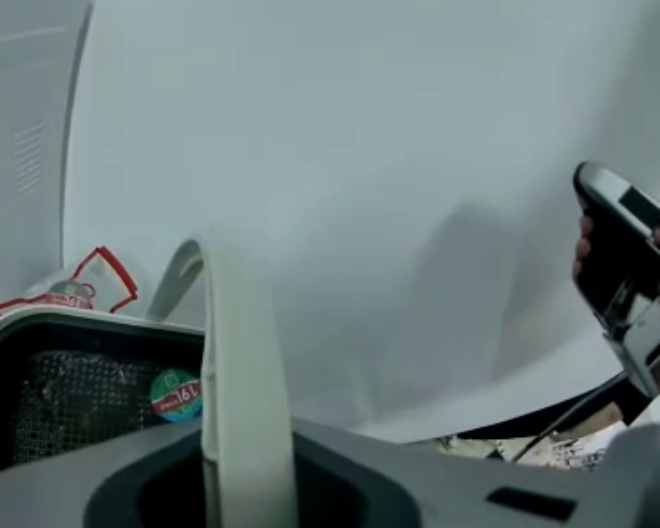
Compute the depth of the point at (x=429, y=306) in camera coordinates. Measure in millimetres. 469 millimetres
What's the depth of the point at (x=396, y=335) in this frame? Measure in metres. 0.53 metres
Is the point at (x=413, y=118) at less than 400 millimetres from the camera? Yep
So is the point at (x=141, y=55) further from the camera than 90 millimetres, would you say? Yep
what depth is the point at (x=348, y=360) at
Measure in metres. 0.58 metres
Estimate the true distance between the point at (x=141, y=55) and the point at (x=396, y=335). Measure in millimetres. 593 millimetres
